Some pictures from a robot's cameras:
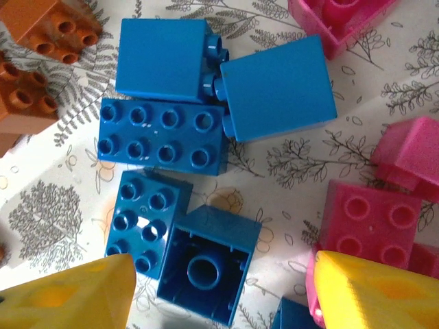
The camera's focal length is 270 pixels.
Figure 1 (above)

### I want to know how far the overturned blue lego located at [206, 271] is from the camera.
10.8 centimetres.

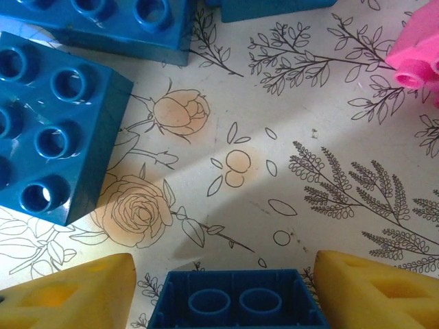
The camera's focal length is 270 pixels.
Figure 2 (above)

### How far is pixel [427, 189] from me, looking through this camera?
9.6 centimetres.

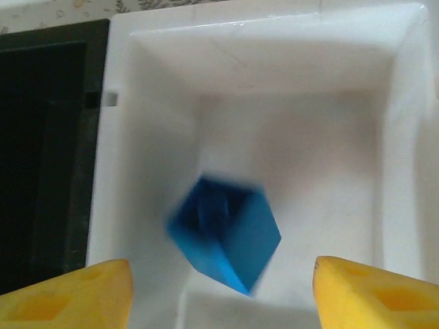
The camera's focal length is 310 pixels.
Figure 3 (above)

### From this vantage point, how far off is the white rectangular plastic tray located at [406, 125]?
10.7 centimetres.

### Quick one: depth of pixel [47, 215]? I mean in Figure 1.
16.7 centimetres.

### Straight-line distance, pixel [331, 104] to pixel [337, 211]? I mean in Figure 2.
3.8 centimetres.

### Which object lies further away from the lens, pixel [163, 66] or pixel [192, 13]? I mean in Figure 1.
Pixel [192, 13].

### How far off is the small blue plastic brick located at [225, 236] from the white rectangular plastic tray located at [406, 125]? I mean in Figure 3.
7.7 centimetres.

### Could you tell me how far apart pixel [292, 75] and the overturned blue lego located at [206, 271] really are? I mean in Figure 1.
8.3 centimetres.

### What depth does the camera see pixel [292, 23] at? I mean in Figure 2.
9.0 centimetres.

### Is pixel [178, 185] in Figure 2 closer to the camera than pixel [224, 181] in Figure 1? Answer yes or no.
Yes.

